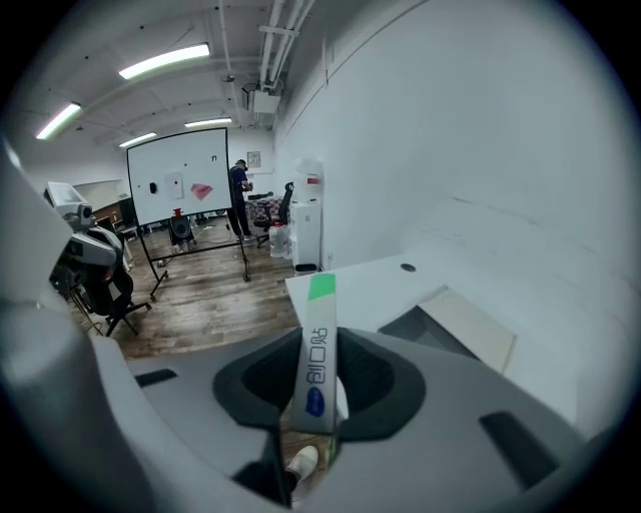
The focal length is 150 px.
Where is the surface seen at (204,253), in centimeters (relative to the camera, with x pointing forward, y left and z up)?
(221.1, 198.7, 1.0)

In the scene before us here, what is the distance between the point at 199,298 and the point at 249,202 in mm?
2009

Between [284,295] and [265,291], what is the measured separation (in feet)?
0.729

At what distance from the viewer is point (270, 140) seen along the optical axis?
151.28 inches

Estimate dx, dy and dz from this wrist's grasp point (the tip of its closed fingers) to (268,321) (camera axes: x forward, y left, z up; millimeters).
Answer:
(1075, 437, -510)

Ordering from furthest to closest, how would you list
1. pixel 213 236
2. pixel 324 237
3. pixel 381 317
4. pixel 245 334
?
pixel 213 236 > pixel 324 237 > pixel 245 334 > pixel 381 317

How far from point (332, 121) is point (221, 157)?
112.3 centimetres

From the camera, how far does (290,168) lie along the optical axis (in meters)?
2.424

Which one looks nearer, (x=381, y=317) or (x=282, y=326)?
(x=381, y=317)

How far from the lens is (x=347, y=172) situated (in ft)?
3.418

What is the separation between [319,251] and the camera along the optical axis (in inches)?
67.67

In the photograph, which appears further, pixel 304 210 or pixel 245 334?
pixel 304 210

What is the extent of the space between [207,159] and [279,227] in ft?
3.966

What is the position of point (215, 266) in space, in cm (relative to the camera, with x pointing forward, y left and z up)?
(189.4, 149.8, -16.2)

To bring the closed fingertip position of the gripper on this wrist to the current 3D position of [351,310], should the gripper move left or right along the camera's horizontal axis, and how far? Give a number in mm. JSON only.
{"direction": "right", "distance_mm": 85}

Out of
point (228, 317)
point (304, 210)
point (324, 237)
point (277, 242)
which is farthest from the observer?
point (277, 242)

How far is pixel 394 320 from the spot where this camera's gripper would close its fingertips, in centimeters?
24.8

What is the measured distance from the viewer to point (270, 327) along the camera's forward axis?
1.129m

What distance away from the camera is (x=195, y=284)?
1.511 m

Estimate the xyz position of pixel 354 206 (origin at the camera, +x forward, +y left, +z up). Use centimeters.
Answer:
(104.5, -23.4, 34.2)

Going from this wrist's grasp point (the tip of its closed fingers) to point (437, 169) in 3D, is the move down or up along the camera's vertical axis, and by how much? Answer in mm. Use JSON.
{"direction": "up", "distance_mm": 390}

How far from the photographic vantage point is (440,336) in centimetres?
24.8

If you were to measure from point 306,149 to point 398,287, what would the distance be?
192.9cm

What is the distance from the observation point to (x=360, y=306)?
15.61 inches

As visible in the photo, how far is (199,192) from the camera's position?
1242 mm

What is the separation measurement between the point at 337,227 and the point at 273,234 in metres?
1.104

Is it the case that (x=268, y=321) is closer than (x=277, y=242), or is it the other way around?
(x=268, y=321)
